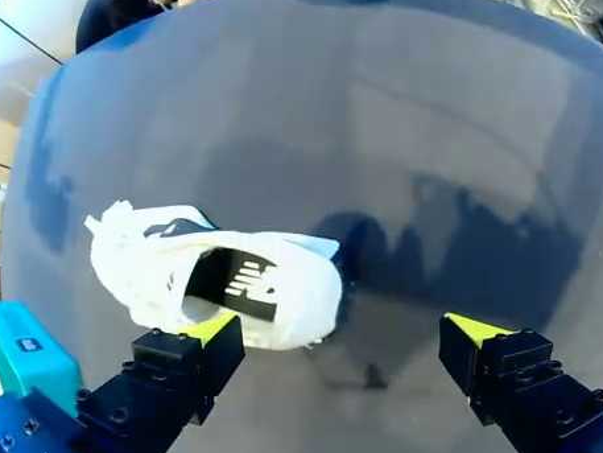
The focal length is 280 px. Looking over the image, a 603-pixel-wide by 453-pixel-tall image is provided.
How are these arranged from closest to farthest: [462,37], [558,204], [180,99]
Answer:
1. [558,204]
2. [462,37]
3. [180,99]

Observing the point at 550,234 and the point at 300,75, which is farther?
the point at 300,75

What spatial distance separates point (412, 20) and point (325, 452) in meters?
0.50

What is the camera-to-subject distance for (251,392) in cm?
25.2

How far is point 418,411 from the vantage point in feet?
0.69

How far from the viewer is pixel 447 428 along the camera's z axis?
19.9 centimetres

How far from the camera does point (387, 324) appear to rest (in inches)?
8.98

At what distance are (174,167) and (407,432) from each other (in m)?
0.38

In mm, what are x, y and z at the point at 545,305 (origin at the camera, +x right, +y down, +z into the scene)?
(235, 84, 188)

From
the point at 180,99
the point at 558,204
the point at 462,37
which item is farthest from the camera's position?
the point at 180,99

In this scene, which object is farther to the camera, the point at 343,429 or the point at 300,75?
the point at 300,75

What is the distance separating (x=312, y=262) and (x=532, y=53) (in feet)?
1.21

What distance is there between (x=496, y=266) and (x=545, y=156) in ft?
0.44

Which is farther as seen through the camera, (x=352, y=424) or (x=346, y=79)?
(x=346, y=79)

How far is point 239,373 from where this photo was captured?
0.842ft

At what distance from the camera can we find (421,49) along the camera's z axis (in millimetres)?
244

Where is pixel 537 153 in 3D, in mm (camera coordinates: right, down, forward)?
(240, -74, 204)

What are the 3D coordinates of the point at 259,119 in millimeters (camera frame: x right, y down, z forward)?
(-47, -111, 278)

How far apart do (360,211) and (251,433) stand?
0.27 meters

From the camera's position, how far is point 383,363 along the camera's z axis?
8.85 inches

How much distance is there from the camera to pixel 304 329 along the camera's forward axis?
0.490ft

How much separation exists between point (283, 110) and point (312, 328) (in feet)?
0.71

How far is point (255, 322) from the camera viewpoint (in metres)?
0.21
